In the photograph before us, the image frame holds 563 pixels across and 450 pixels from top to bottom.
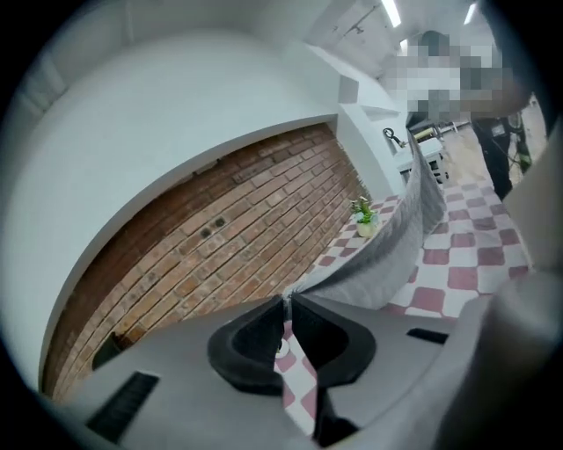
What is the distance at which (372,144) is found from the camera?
81.9 centimetres

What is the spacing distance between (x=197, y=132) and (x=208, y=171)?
0.173m

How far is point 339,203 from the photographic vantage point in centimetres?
83.4

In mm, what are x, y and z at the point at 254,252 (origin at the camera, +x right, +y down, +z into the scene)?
(-131, 110, 569)

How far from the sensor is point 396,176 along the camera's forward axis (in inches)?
37.22

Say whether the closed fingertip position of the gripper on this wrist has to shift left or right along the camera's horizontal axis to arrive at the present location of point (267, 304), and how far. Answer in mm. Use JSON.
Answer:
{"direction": "left", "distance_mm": 20}

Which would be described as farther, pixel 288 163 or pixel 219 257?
pixel 288 163

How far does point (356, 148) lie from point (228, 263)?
115.9 centimetres

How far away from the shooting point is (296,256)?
65.6 cm

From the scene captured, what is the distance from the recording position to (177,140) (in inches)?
13.51

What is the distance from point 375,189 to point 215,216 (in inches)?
46.20

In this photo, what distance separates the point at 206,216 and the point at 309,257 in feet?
1.748

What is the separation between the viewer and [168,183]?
14.77 inches

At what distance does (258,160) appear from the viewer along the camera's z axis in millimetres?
617

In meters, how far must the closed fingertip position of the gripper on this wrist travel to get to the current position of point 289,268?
0.545

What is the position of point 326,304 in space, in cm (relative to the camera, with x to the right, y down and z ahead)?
(3.0, 5.4, 8.3)

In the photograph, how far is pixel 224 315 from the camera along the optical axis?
72 millimetres

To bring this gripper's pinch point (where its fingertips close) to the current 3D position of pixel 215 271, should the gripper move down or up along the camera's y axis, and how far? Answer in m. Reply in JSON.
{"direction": "down", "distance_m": 0.123}

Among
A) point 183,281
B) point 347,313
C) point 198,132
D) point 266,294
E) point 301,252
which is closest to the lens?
point 347,313

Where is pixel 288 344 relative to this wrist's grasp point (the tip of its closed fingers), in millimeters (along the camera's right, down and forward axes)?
(3, 310, 221)

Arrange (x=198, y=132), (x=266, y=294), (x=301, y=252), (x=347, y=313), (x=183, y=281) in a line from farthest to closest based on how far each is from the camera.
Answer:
(x=301, y=252) → (x=266, y=294) → (x=183, y=281) → (x=198, y=132) → (x=347, y=313)

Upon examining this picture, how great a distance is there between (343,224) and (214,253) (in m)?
0.763

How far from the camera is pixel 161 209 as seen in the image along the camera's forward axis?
415 millimetres

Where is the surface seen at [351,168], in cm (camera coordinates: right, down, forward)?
(54.3, -48.6, 95.7)

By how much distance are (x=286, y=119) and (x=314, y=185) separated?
0.389m

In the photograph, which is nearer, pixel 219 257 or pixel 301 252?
pixel 219 257
